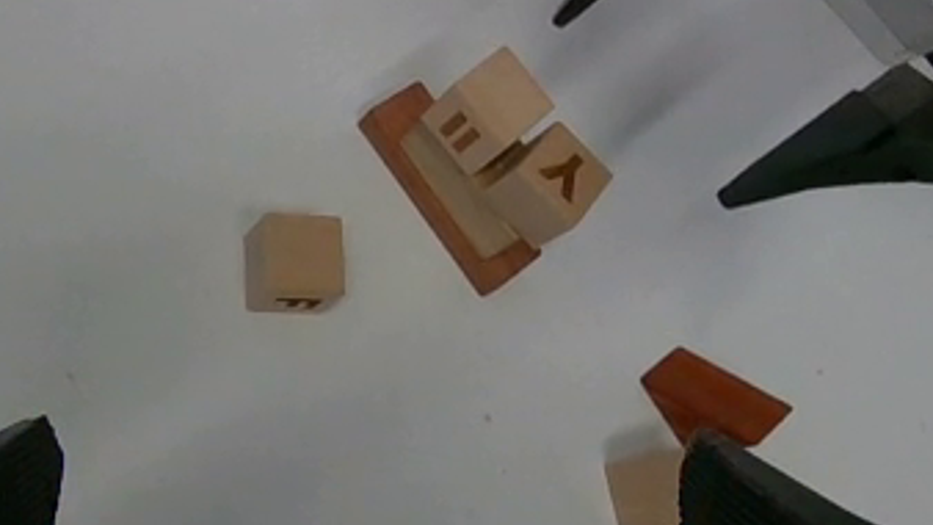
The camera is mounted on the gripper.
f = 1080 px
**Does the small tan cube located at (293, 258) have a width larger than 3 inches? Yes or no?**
No

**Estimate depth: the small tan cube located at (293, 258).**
15 inches

